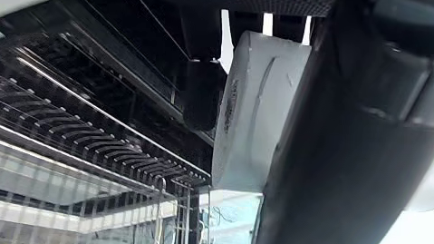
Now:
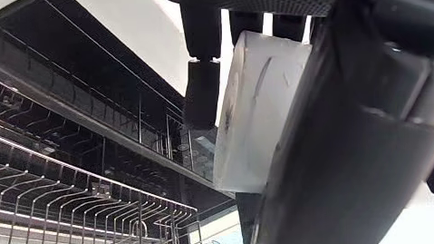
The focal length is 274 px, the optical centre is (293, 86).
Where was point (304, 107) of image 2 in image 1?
on the gripper
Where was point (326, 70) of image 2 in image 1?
on the gripper
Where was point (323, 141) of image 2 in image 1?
on the gripper
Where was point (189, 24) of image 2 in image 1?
on the gripper
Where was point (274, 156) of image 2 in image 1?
on the gripper
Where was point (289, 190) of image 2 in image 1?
on the gripper
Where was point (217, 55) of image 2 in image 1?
on the gripper
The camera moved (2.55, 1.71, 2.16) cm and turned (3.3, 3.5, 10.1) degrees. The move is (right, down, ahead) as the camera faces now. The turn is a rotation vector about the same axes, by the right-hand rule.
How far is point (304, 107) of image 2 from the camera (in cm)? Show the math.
In image 1: it moves with the camera, so can't triangulate
Depth by eye ~ 6.0 cm
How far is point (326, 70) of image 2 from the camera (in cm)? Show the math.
In image 1: it moves with the camera, so can't triangulate
Depth by eye ~ 5.5 cm
